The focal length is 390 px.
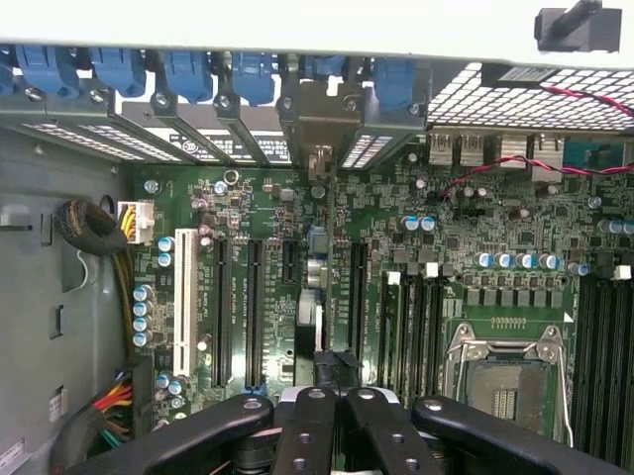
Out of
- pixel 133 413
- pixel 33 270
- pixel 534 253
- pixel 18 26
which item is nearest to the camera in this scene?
pixel 18 26

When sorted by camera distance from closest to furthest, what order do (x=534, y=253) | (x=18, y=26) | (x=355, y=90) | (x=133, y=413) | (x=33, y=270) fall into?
(x=18, y=26)
(x=355, y=90)
(x=33, y=270)
(x=133, y=413)
(x=534, y=253)

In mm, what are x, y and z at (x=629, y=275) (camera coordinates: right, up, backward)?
(182, -19, -224)

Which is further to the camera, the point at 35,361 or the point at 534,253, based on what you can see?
the point at 534,253

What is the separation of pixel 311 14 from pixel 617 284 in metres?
0.244

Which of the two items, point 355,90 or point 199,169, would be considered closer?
point 355,90

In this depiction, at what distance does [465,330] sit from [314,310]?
0.402 feet

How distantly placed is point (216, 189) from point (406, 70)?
15.0 centimetres

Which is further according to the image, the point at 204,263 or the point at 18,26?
the point at 204,263

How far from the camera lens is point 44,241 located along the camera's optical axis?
0.545ft

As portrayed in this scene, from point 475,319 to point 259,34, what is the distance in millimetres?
212

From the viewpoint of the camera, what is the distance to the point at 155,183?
0.759ft

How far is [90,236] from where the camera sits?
0.172 metres

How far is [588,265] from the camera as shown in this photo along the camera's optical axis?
239mm

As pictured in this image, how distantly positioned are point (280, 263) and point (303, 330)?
79 millimetres

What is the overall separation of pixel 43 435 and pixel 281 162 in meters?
0.173

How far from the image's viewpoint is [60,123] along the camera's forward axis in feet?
0.442

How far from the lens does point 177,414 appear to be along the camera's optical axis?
0.235 meters

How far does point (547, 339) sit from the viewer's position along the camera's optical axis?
241 mm

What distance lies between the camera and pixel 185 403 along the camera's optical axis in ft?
0.776

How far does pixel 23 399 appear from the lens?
6.18 inches

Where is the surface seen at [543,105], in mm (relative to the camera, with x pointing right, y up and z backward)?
(95, 57, -162)

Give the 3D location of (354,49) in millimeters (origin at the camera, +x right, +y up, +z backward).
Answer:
(8, 42, -85)
